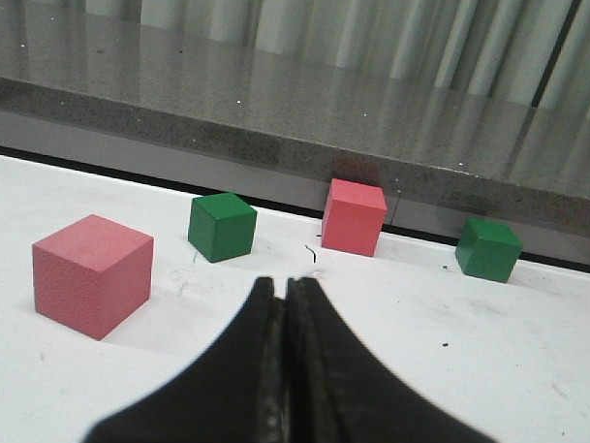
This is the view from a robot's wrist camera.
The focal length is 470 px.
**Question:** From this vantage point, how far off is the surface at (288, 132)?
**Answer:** ~56.5 centimetres.

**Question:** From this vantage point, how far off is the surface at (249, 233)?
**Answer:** ~47.4 centimetres.

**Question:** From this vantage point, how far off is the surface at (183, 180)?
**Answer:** ~58.9 centimetres.

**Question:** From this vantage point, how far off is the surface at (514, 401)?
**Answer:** ~37.6 centimetres.

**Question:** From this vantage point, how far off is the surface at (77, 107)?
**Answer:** ~55.3 centimetres.

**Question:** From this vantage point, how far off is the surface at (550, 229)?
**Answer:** ~57.6 centimetres.

